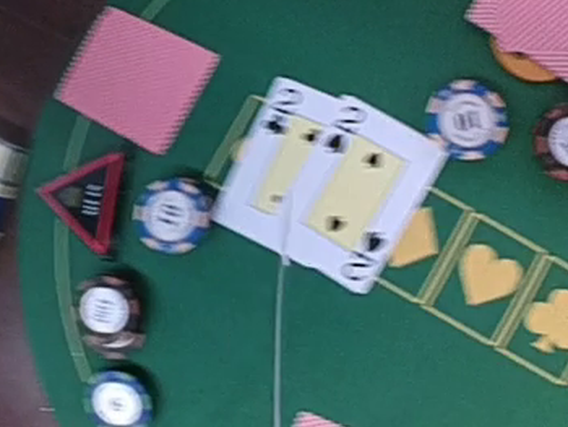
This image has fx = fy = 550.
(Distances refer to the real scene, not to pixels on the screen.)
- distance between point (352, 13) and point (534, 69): 106 mm
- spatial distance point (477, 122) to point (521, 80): 41 mm
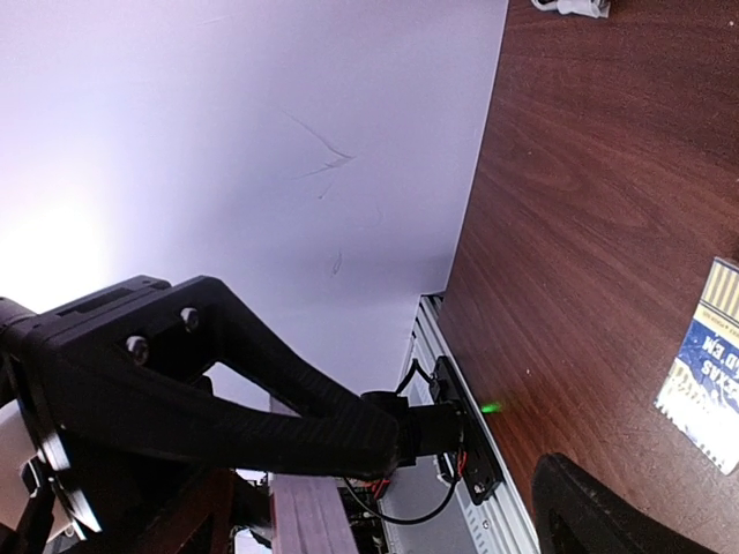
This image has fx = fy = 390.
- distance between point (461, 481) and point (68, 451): 471 mm
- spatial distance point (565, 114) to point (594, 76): 45 mm
